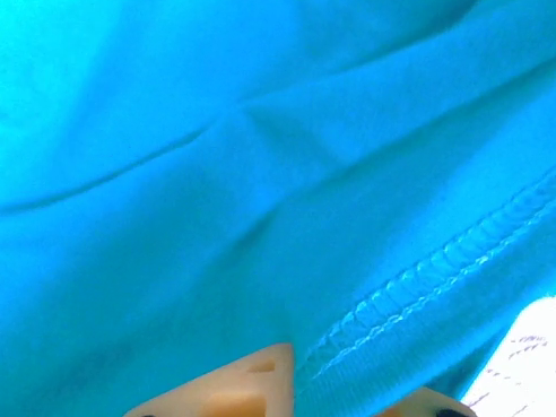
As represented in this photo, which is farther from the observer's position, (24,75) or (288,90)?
(24,75)

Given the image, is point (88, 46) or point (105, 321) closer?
point (105, 321)

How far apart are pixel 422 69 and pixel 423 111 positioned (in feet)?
0.058

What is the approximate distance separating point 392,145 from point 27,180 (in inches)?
5.80

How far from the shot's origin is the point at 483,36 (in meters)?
0.152

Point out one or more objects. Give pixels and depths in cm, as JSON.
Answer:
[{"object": "t-shirt", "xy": [149, 158], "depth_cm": 18.4}, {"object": "stitched hem", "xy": [454, 260], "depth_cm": 8.1}]

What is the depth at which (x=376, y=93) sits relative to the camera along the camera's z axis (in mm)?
160

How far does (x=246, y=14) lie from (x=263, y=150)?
0.077 meters

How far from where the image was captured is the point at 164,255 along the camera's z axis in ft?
0.546

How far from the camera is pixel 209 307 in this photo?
155 millimetres

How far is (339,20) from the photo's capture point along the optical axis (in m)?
0.196

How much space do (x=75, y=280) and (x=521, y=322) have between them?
0.544 feet

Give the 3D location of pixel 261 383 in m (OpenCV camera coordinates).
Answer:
(-0.003, 0.029, 0.074)

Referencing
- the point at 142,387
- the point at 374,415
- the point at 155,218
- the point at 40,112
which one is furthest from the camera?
the point at 40,112

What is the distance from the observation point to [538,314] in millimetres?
158

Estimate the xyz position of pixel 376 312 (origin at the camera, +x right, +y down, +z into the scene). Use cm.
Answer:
(1.7, 1.8, 7.7)

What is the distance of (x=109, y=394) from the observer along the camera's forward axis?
0.152 meters

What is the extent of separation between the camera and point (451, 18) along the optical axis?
0.183 metres
